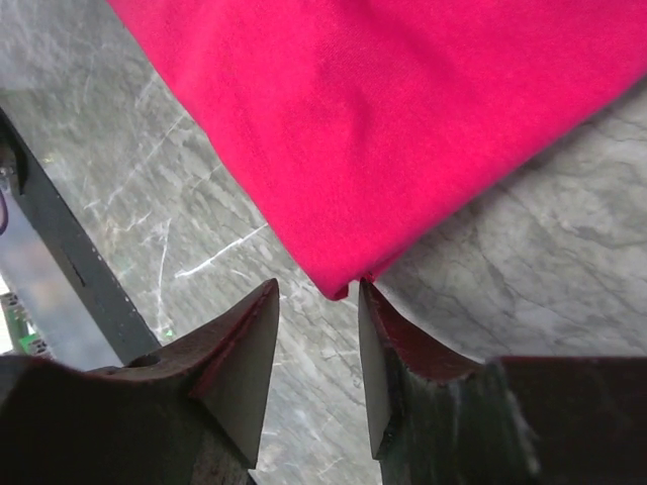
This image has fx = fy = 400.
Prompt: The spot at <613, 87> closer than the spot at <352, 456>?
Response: Yes.

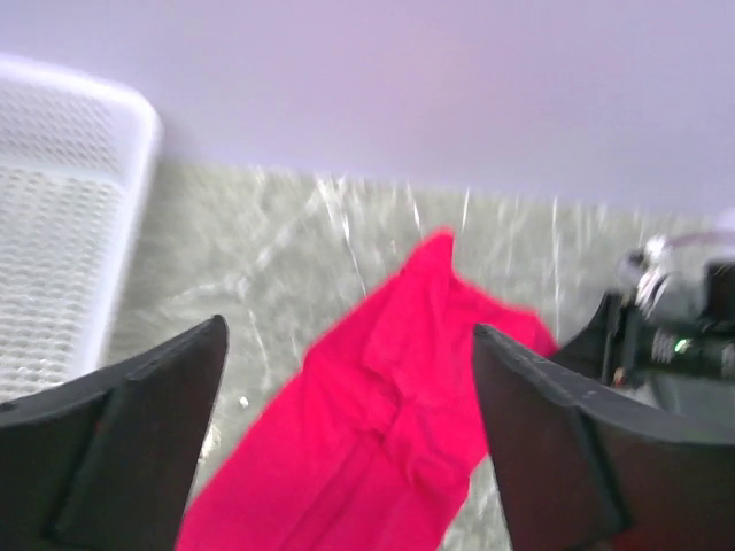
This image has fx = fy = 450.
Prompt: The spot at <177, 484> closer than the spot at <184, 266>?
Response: Yes.

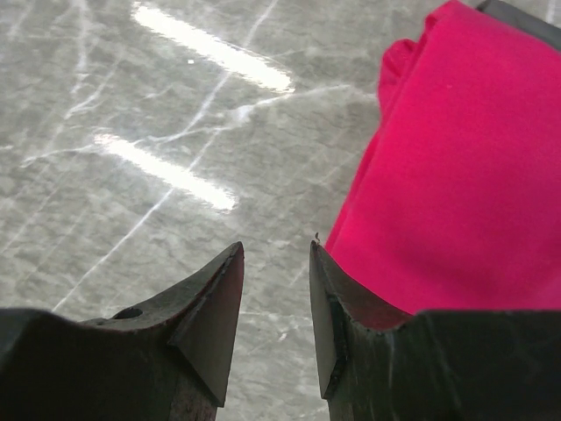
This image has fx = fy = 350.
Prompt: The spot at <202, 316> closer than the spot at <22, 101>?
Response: Yes.

